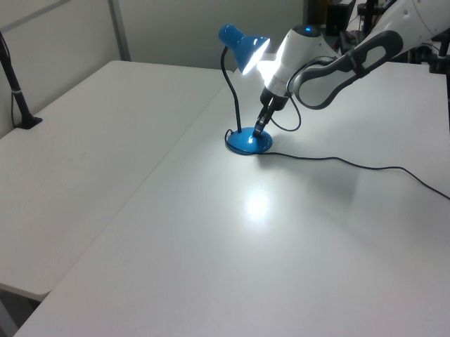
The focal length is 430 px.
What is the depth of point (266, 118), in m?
1.182
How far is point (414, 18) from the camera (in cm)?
86.8
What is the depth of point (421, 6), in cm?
85.7
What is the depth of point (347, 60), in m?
0.926
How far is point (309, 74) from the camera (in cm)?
97.7
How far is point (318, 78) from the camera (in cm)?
96.4
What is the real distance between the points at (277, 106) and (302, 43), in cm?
19.6
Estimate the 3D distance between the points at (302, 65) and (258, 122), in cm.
20.2
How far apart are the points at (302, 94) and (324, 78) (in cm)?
6.1
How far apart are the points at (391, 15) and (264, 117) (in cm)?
41.5
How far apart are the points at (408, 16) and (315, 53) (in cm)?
22.9
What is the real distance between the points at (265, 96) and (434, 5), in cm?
45.2
